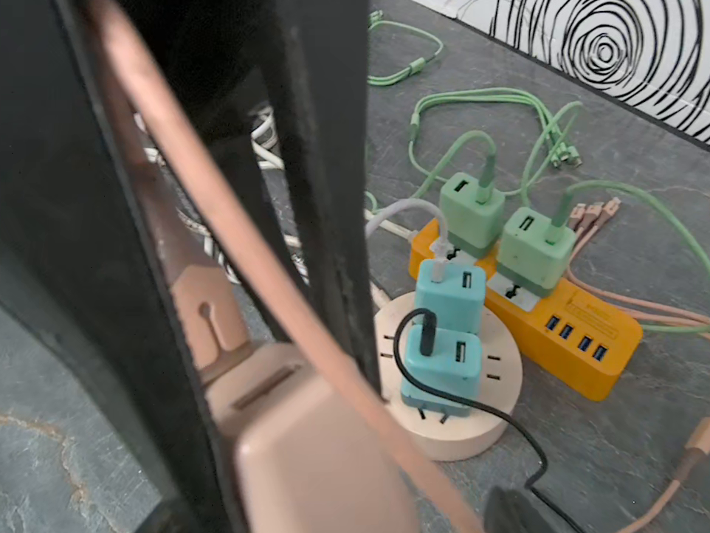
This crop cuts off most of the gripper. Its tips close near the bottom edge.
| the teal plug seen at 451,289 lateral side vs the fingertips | right |
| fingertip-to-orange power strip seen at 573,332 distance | 27.2 cm |
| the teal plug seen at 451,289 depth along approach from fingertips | 18.3 cm |
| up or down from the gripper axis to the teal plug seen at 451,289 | down |
